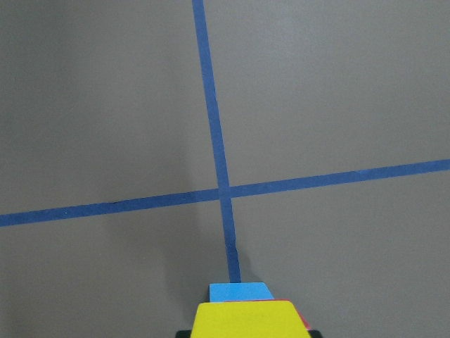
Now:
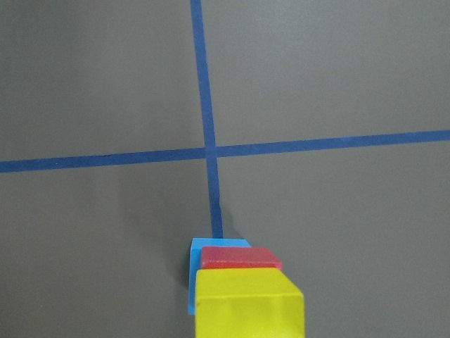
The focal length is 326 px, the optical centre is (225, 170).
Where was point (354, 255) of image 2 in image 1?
[377, 292]
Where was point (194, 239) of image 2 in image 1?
[211, 285]
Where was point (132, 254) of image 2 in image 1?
[148, 303]
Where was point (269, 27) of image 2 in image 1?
[279, 59]
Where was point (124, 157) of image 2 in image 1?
[135, 202]
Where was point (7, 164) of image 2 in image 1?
[14, 216]
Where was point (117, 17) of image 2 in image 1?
[122, 57]
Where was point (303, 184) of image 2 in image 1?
[321, 221]
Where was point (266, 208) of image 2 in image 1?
[285, 248]
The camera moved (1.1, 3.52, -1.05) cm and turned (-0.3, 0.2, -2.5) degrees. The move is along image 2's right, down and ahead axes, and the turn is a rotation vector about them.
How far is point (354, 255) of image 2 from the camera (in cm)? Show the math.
Same point in image 1: (377, 292)
Lens distortion: small
Corrected for the turn = (377, 292) rotated by (0.3, -0.2, 2.5) degrees = (370, 296)
Parallax in y = 296 − 255 = 41 px
Pixels from centre = 296 − 170 = 126 px
Depth = (focal length × move down − pixels from centre × move ahead) / parallax = (326 × 3.52 − 126 × (-1.05)) / 41 = (1147.52 − (-132.3)) / 41 = 1279.82 / 41 = 31.2 cm
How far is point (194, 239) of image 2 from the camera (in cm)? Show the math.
Same point in image 1: (211, 285)
Lens distortion: small
Corrected for the turn = (211, 285) rotated by (0.3, -0.2, 2.5) degrees = (205, 282)
Parallax in y = 282 − 239 = 43 px
Pixels from centre = 282 − 170 = 112 px
Depth = (focal length × move down − pixels from centre × move ahead) / parallax = (326 × 3.52 − 112 × (-1.05)) / 43 = (1147.52 − (-117.6)) / 43 = 1265.12 / 43 = 29.4 cm
